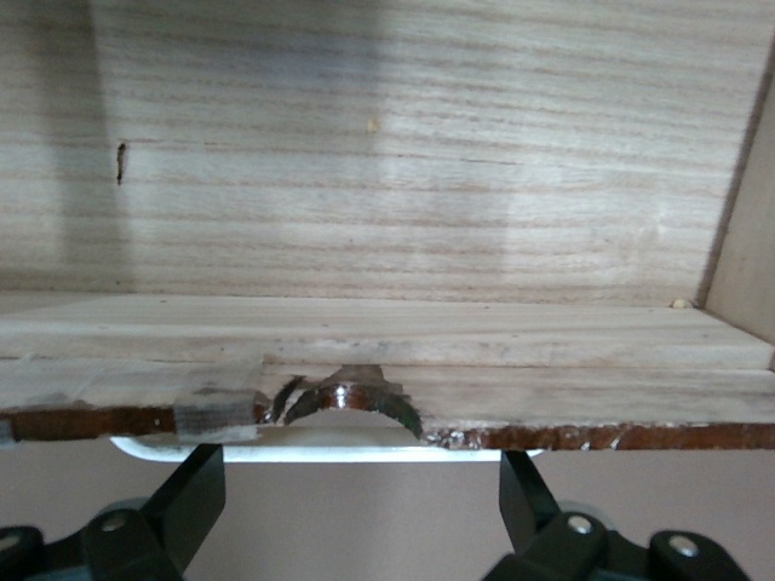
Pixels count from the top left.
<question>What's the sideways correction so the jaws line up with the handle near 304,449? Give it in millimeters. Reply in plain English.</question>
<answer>19 millimetres to the left or so.</answer>
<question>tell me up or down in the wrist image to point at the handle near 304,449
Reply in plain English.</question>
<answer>Move up in the image.</answer>
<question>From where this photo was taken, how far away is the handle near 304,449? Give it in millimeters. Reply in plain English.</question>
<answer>Depth: 159 millimetres.</answer>
